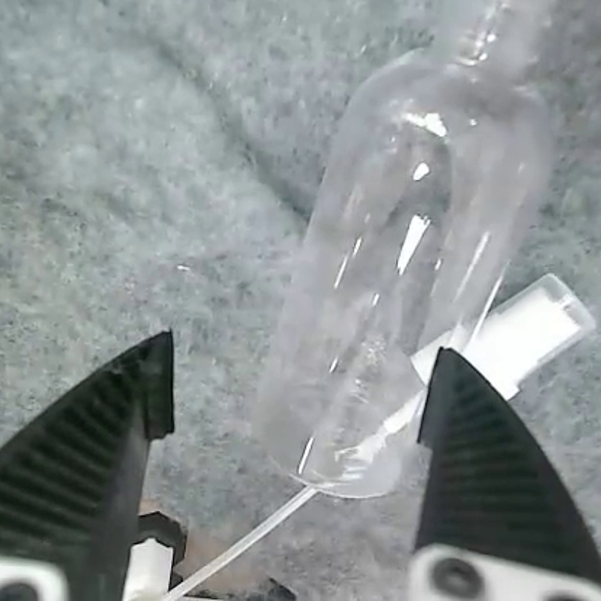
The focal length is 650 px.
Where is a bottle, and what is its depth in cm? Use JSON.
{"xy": [440, 164], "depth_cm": 15.5}
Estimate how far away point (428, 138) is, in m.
0.152
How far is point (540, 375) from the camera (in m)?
0.185
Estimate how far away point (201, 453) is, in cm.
20.5
